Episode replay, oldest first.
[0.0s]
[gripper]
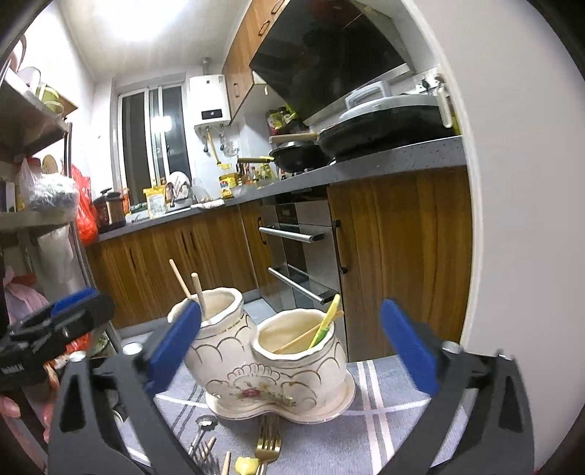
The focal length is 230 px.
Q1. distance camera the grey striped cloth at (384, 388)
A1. 216 mm, roughly.

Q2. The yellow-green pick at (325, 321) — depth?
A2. Estimated at 193 mm.

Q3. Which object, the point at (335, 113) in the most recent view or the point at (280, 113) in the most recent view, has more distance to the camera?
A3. That would be the point at (280, 113) in the most recent view.

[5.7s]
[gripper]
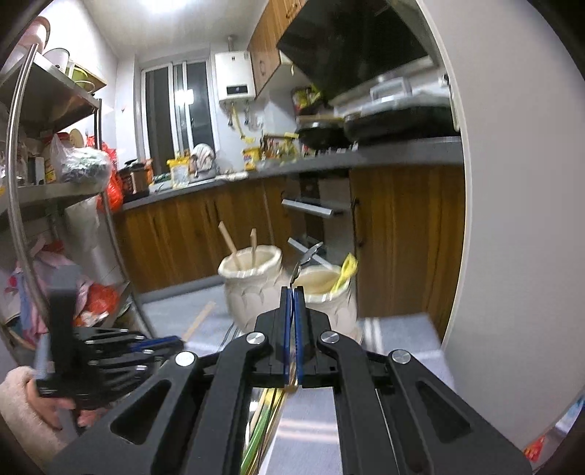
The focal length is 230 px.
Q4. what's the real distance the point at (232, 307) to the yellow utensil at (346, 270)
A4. Best guess: 151 mm.

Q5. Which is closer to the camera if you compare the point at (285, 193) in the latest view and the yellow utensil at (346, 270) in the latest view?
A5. I'd say the yellow utensil at (346, 270) in the latest view.

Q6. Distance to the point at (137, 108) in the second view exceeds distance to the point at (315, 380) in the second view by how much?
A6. I'd say 1465 mm.

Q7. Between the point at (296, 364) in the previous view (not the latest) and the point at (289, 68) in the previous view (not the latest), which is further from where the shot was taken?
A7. Probably the point at (289, 68) in the previous view (not the latest).

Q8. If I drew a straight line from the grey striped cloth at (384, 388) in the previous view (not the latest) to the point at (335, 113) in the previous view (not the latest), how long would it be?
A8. 1375 mm or so.

